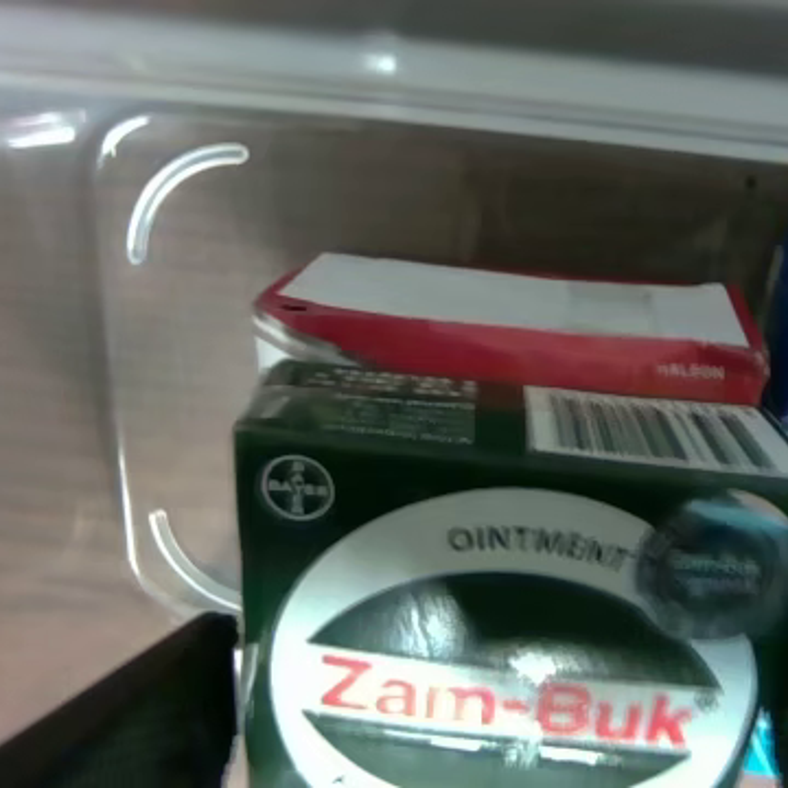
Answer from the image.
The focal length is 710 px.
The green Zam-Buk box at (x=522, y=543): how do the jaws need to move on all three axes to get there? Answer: 0.2 inches right, 1.0 inches up and 0.5 inches back, gripper frame.
